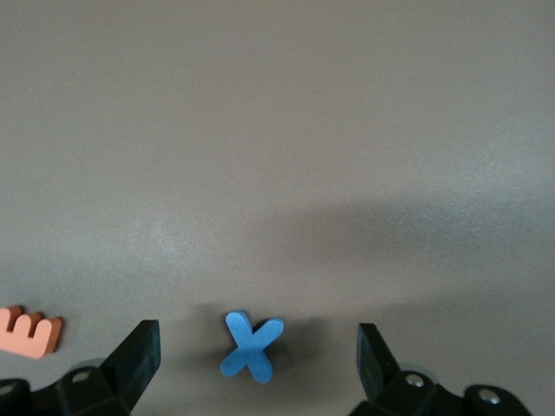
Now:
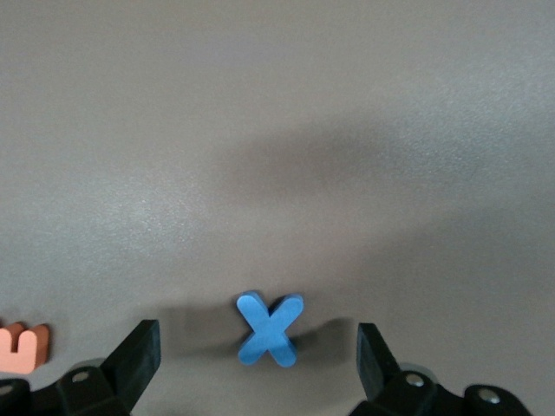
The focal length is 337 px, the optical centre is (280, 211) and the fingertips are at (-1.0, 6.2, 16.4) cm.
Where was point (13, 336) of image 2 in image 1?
[32, 323]
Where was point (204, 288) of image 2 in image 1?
[199, 302]
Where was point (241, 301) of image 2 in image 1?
[230, 317]
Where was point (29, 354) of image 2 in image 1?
[42, 341]
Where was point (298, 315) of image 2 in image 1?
[278, 336]
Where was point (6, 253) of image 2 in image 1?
[41, 251]
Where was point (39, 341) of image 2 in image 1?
[52, 332]
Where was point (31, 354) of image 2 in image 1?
[44, 342]
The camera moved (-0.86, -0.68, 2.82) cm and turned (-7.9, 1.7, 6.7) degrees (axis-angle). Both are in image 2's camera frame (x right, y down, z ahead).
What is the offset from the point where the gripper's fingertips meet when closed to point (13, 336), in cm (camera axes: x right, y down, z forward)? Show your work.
Same point in image 1: (32, 323)
Lens distortion: small
Corrected for the turn = (32, 323) rotated by (7.9, -1.7, -6.7) degrees = (39, 303)
Shift in y = 303 - 336 = -33 px
Pixels from centre = 303 - 211 = 92 px
Depth = (focal length * move down - pixels from centre * move ahead) / shift = (337 * (-0.68) - 92 * 2.82) / (-33) = (-229.16 - 259.44) / (-33) = -488.6 / (-33) = 14.8 cm
Right of the camera = (x - centre x) * depth / focal length = (13 - 280) * 14.8 / 337 = -11.7 cm
Down from the camera = (y - centre y) * depth / focal length = (336 - 211) * 14.8 / 337 = 5.5 cm
Offset = (right, down, depth) - fingertips = (-11.7, 5.5, 14.8) - (-1.0, 6.2, 16.4) = (-10.7, -0.7, -1.6) cm
Would the fingertips close on that exact spot? no
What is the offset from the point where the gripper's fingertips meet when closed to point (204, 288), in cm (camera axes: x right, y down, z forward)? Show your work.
Same point in image 1: (199, 302)
Lens distortion: small
Corrected for the turn = (199, 302) rotated by (7.9, -1.7, -6.7) degrees = (199, 263)
Shift in y = 263 - 288 = -25 px
Pixels from centre = 263 - 211 = 52 px
Depth = (focal length * move down - pixels from centre * move ahead) / shift = (337 * (-0.68) - 52 * 2.82) / (-25) = (-229.16 - 146.64) / (-25) = -375.8 / (-25) = 15.0 cm
Right of the camera = (x - centre x) * depth / focal length = (204 - 280) * 15.0 / 337 = -3.4 cm
Down from the camera = (y - centre y) * depth / focal length = (288 - 211) * 15.0 / 337 = 3.4 cm
Offset = (right, down, depth) - fingertips = (-3.4, 3.4, 15.0) - (-1.0, 6.2, 16.4) = (-2.4, -2.8, -1.4) cm
Would the fingertips close on that exact spot? no
